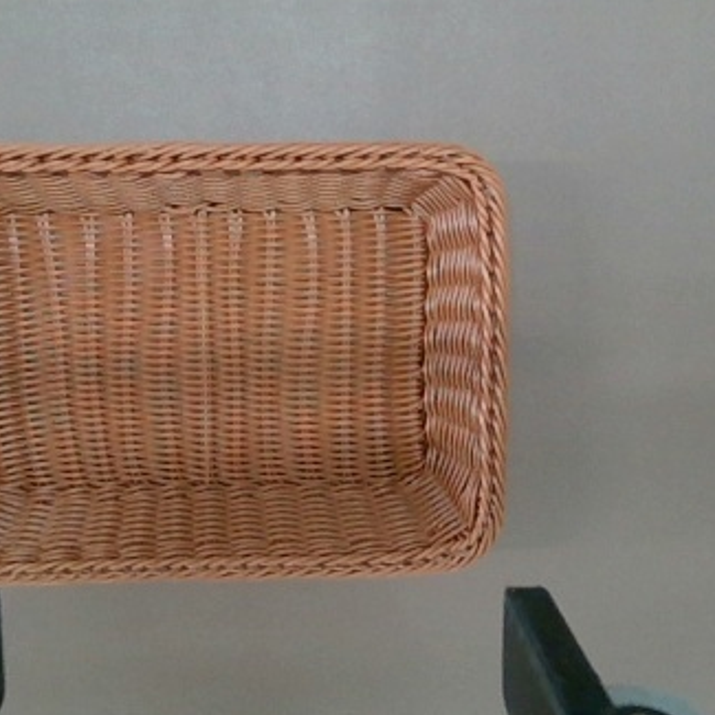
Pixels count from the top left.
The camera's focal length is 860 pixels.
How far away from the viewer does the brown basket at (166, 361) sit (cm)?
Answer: 52 cm
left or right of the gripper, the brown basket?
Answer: left
